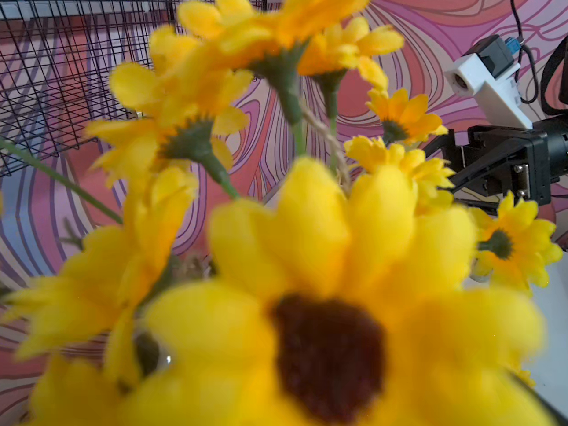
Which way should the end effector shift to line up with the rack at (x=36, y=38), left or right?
Easy: left.

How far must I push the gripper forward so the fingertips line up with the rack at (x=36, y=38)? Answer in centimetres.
Around 28.6 centimetres to go.

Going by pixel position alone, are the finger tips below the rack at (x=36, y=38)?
Yes.

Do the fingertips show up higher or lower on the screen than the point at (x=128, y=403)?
The fingertips are higher in the picture.

